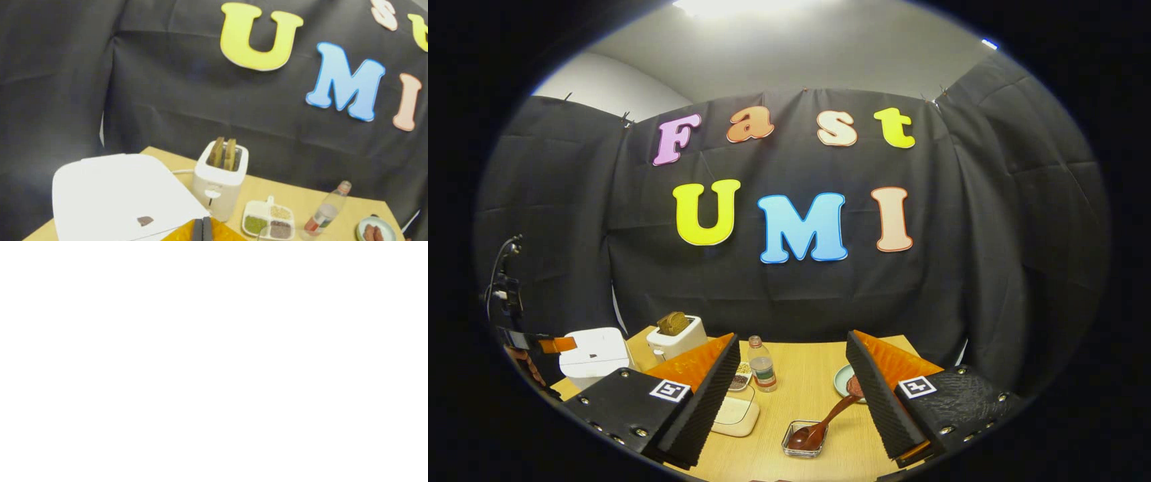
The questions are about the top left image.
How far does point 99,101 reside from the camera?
869 millimetres

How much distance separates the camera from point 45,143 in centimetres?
62.9

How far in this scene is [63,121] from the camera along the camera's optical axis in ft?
2.29

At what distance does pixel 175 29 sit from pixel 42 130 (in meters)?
0.77

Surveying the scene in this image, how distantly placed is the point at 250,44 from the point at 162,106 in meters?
0.51

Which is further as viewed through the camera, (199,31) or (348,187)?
(199,31)

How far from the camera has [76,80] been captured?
70.9 cm

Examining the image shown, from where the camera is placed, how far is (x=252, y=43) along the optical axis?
799mm

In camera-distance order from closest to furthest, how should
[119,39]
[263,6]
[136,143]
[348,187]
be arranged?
[348,187] → [263,6] → [119,39] → [136,143]

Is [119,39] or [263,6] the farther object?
[119,39]

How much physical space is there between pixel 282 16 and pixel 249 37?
0.651 ft

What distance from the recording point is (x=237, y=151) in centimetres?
66.9

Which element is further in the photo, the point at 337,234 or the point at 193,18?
the point at 193,18

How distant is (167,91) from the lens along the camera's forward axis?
89.0 centimetres

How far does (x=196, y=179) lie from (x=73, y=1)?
923 millimetres

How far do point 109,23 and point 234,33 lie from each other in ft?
1.93

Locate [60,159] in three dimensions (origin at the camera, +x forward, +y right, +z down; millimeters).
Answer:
(713, -713, 197)

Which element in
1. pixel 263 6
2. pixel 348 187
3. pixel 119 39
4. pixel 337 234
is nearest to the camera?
pixel 348 187

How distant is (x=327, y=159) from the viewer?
81.7 centimetres

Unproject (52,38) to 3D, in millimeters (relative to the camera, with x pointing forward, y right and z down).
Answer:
(530, -625, -384)

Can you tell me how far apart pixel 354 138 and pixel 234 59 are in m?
0.68

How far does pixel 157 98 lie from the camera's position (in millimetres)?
905

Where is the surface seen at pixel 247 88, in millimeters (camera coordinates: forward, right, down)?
(835, 142, -154)
